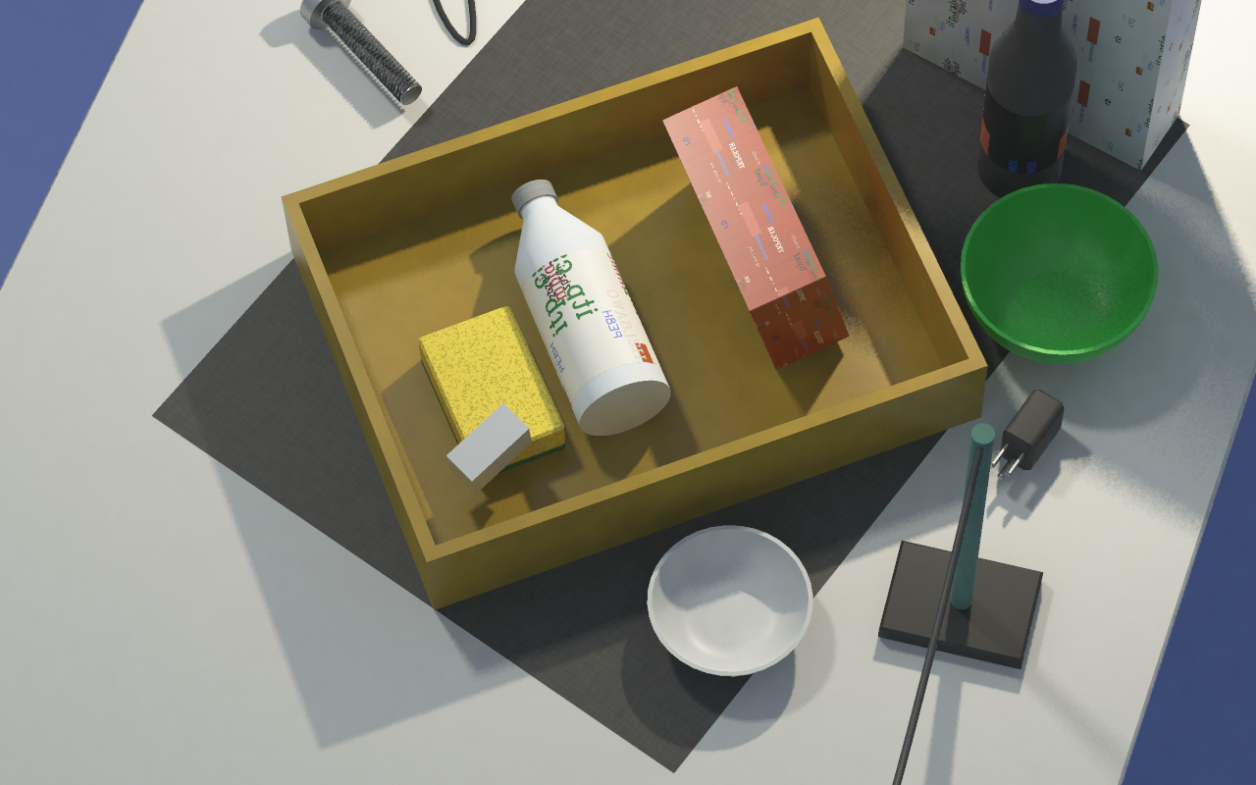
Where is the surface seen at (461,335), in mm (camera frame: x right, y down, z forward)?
(-114, -39, 2730)

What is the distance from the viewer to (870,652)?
2.651 m

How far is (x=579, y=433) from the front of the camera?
272.9 cm

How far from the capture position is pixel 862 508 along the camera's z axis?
270.1 centimetres

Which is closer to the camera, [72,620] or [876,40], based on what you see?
[72,620]

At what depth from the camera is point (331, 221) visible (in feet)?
9.093

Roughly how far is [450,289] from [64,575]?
0.337 metres

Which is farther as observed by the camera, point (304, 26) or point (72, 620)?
point (304, 26)

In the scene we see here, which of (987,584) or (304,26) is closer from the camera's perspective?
(987,584)

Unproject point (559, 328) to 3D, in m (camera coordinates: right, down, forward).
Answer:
(-0.046, -0.044, 2.703)

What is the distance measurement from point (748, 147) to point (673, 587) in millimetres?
306

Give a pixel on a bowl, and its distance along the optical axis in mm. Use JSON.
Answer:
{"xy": [1059, 273], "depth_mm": 2780}

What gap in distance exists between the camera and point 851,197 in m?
2.813

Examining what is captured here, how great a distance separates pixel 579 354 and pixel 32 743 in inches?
17.63

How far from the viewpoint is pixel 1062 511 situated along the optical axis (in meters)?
2.697

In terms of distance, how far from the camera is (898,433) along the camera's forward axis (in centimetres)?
270.4

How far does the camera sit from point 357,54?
9.367 feet

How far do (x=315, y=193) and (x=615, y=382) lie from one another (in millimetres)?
254
